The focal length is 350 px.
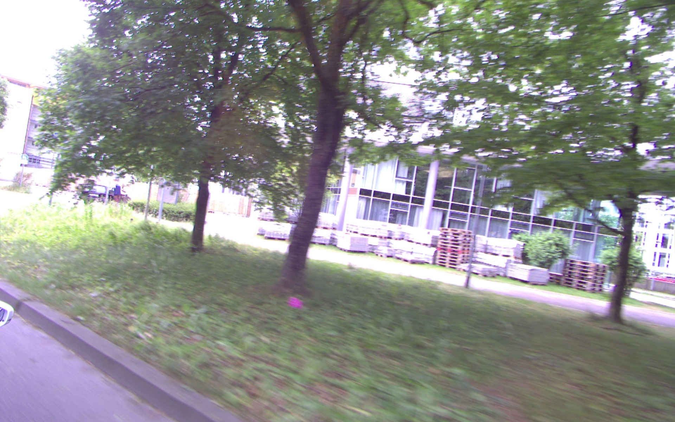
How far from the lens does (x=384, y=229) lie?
58.4 ft

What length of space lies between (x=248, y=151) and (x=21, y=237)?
5341 millimetres

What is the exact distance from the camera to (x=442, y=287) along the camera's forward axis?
9.82 meters

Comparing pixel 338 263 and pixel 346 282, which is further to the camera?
pixel 338 263

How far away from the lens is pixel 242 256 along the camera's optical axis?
9253 millimetres

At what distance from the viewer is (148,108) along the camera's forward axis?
6500 millimetres

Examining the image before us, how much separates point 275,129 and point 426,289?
17.8 feet

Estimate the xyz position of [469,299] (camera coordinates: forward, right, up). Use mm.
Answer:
(8061, 3023, -1763)

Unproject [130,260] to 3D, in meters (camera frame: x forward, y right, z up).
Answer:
(6.62, -3.99, -0.74)

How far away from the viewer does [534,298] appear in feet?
34.6

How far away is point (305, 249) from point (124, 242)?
4983 millimetres

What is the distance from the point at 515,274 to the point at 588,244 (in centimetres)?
1125

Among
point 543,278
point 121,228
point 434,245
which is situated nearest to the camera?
point 121,228

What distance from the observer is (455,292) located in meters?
8.95

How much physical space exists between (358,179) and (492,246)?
10006 mm

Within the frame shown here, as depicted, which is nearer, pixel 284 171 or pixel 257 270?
pixel 257 270

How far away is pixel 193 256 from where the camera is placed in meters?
7.91

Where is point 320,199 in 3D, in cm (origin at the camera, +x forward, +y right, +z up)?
(545, -30, 31)

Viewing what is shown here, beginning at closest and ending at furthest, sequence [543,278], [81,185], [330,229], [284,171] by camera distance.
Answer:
[81,185], [284,171], [543,278], [330,229]

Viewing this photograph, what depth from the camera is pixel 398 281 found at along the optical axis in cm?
937

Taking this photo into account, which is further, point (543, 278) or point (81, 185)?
point (543, 278)

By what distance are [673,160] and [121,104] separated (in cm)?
1189

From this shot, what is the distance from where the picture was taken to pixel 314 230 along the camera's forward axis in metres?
5.43
